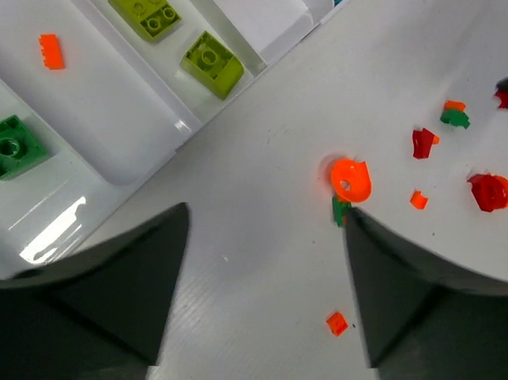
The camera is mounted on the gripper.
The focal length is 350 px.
[request] To push the small orange brick seen at [336, 320] aside, should the gripper travel along the left or right part of the frame?
[a] right
[b] left
[reply] [a] right
[request] If the small orange brick seen at [336, 320] slid a bit rightward in the camera's view, would the room between it and the gripper become smaller or larger?
[a] smaller
[b] larger
[reply] [b] larger
